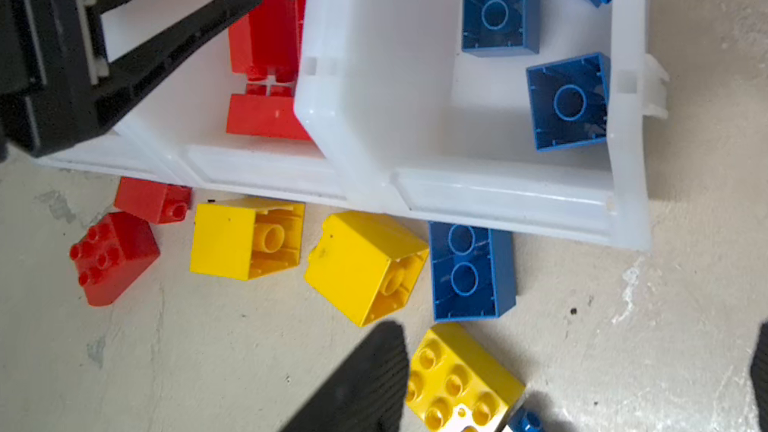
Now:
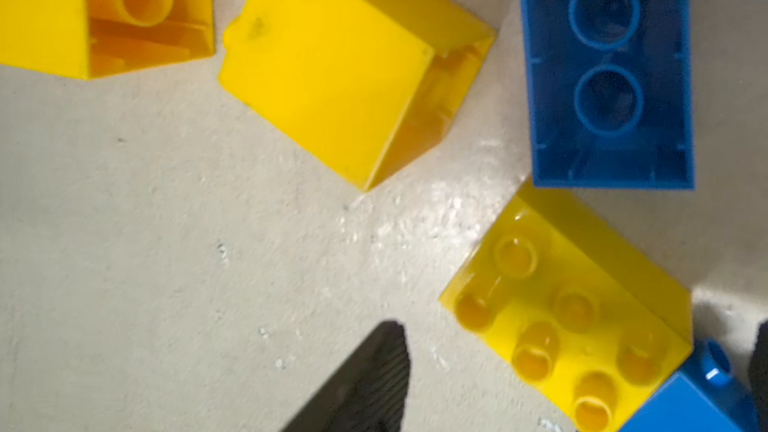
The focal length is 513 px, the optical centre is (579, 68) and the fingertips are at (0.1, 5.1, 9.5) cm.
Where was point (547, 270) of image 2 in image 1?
[441, 367]
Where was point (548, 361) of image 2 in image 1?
[442, 420]
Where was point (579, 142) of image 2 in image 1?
[453, 299]
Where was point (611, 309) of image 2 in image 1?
[470, 387]
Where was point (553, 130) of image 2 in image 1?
[442, 294]
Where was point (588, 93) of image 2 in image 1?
[456, 275]
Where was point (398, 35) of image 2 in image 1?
[377, 253]
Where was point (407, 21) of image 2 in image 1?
[381, 247]
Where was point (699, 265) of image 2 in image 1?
[530, 368]
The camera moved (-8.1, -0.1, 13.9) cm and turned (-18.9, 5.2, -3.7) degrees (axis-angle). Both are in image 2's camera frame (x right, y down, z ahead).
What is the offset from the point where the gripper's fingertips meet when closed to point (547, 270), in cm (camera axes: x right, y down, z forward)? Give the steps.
In image 1: (441, 367)
Lens distortion: small
Without the rotation = (441, 367) rotated by (18.9, -5.2, 3.7) degrees = (397, 166)
Parallax in x = 397 - 547 = -150 px
Pixels from centre = 397 - 579 = -182 px
Depth = (focal length · move right - pixels from centre · move ahead) / parallax = (513 · (-8.1) - (-182) · 13.9) / (-150) = (-4155.3 - (-2529.8)) / (-150) = -1625.5 / (-150) = 10.8 cm
Right of the camera ≈ -0.7 cm
Down from the camera ≈ 4.0 cm
Offset = (right, down, depth) - fingertips = (-0.7, 4.0, 10.8) - (0.1, 5.1, 9.5) = (-0.8, -1.1, 1.3) cm
Would closing now pinch that exact spot? no
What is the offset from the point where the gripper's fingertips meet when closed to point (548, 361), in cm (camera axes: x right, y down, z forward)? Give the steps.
In image 1: (442, 420)
Lens distortion: small, but non-square pixels can throw off triangulation
Estimated depth ≈ 11.1 cm
Right of the camera ≈ -0.7 cm
Down from the camera ≈ 5.9 cm
Offset = (right, down, depth) - fingertips = (-0.7, 5.9, 11.1) - (0.1, 5.1, 9.5) = (-0.8, 0.8, 1.6) cm
Would closing now pinch that exact spot? maybe
